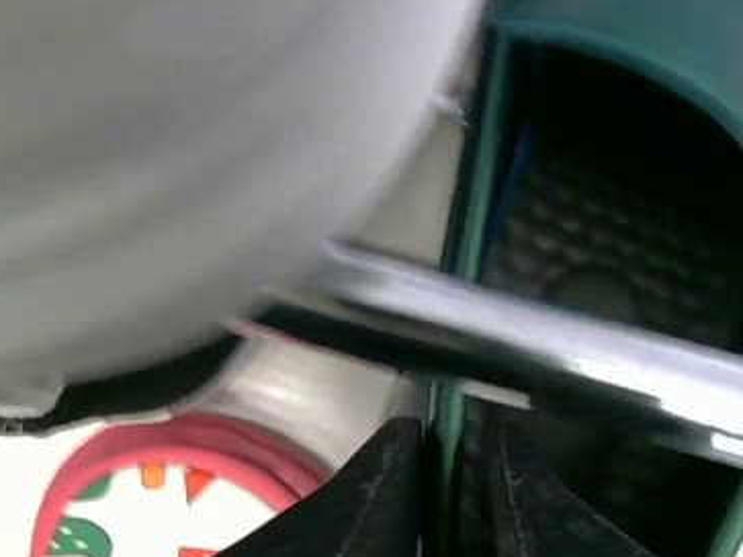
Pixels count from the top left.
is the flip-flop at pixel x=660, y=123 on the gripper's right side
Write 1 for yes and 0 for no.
1
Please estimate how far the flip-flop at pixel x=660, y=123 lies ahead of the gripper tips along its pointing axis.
Looking down the gripper's axis, the fingertips are behind the flip-flop at pixel x=660, y=123 by 7.1 cm.
